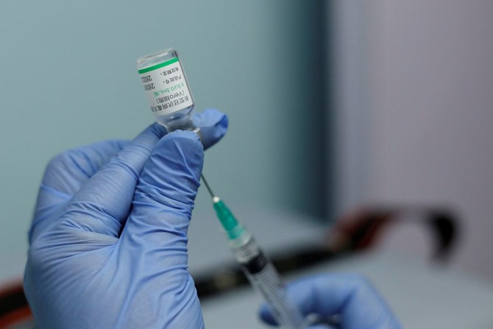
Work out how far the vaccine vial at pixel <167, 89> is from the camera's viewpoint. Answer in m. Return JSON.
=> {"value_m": 0.290}
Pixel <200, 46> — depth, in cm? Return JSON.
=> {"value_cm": 37.8}
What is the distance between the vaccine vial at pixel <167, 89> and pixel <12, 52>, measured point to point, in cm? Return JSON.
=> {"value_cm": 8.5}
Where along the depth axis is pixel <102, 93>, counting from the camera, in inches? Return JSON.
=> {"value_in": 14.3}
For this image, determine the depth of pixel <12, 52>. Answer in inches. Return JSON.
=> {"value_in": 13.1}
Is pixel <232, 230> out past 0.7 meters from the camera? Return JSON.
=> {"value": false}
